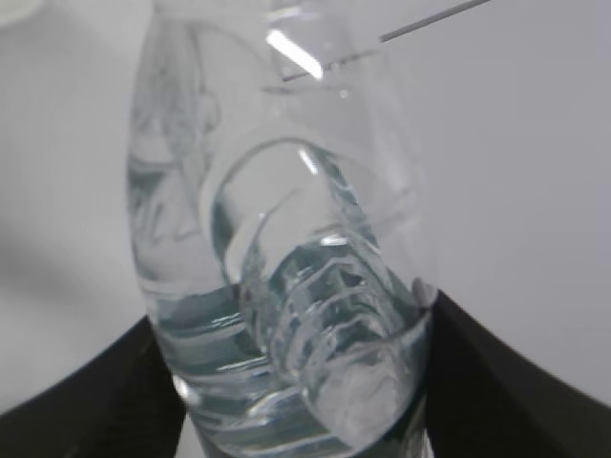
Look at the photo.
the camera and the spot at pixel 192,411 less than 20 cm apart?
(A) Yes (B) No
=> (A) Yes
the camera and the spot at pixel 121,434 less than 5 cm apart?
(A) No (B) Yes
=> (A) No
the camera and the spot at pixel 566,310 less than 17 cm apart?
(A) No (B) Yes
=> (A) No
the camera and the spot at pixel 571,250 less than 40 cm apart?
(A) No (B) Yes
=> (B) Yes
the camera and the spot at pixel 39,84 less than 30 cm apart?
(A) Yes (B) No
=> (A) Yes
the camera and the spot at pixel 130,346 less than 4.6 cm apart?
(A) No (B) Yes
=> (A) No
